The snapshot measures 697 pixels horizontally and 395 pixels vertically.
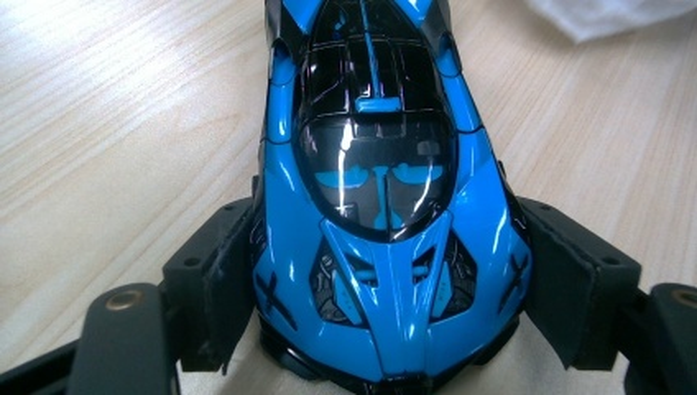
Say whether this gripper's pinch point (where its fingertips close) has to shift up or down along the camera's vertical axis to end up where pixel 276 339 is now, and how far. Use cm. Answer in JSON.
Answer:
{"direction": "down", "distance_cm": 2.2}

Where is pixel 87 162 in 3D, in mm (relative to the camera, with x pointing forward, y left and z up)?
(124, 92, 13)

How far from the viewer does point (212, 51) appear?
0.154m

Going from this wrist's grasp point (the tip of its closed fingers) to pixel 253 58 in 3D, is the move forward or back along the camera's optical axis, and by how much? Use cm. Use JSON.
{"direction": "forward", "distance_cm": 3.8}

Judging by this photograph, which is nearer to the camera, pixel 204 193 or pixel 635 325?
pixel 635 325

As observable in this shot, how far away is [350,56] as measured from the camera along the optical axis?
0.092 metres

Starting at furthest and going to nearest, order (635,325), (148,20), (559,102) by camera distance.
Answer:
(148,20) → (559,102) → (635,325)

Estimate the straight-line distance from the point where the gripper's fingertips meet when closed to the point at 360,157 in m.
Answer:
0.035

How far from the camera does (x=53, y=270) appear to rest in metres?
0.105

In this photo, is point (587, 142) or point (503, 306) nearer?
point (503, 306)

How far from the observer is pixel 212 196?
0.386 ft

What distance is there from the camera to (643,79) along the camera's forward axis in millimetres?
147

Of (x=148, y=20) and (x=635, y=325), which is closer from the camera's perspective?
(x=635, y=325)

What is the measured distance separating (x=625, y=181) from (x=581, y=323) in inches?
3.29

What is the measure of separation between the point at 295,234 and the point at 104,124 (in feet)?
0.343

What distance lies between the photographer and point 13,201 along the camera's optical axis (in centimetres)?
11.6

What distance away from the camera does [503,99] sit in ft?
0.459

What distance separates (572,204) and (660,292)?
0.220 feet

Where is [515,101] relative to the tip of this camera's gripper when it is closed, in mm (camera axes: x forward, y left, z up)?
(26, -56, 45)

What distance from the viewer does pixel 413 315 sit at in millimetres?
71

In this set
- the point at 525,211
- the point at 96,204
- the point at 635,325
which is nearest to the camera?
the point at 635,325

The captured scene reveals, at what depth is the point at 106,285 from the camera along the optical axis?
0.336ft

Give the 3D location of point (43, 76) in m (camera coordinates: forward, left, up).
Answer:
(0.146, 0.125, 0.050)

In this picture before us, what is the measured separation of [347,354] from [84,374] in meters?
0.043

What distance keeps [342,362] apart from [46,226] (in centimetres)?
10.6

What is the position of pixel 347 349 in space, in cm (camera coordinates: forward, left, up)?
(7.0, 0.0, -3.0)

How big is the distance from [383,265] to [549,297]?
0.111 feet
